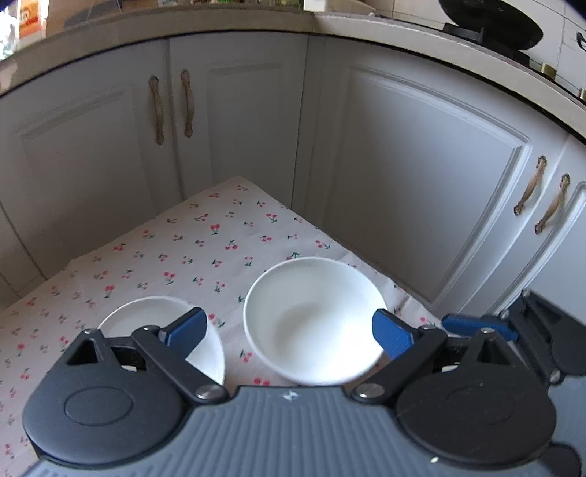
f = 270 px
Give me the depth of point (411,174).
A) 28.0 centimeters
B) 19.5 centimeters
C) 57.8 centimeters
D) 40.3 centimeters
C
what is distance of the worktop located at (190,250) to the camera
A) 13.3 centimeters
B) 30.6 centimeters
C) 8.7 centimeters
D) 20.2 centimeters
B
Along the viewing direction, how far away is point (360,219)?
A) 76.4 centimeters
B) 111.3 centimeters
A
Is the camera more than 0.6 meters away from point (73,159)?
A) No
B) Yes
A
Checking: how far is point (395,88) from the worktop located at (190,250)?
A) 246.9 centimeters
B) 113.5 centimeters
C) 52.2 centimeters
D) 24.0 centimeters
C
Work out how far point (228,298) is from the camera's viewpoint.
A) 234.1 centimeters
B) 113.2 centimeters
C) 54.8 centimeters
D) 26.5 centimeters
D
